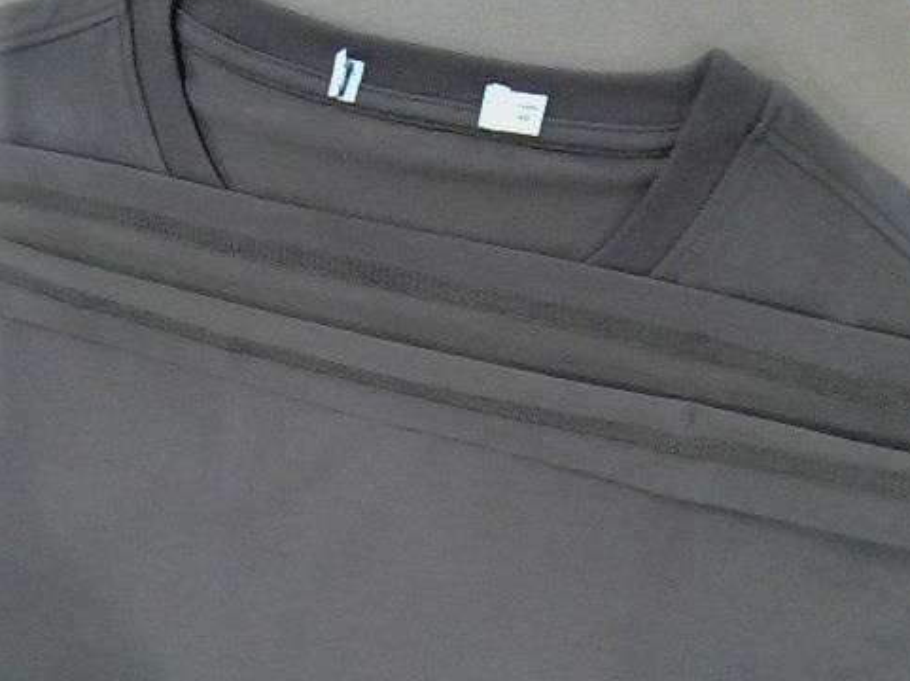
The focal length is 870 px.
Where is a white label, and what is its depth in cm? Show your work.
Pixel: (507, 110)
Edges: (483, 103), (542, 118)
Span in the image = √((542 - 483)² + (118 - 103)²) = 61 px
Actual span ≈ 1.9 cm
Depth = focal length · actual span / span in the image = 870 · 1.9 / 61 = 27.1 cm
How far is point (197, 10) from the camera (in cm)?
28.7
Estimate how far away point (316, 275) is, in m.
0.303
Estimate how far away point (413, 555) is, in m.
0.323
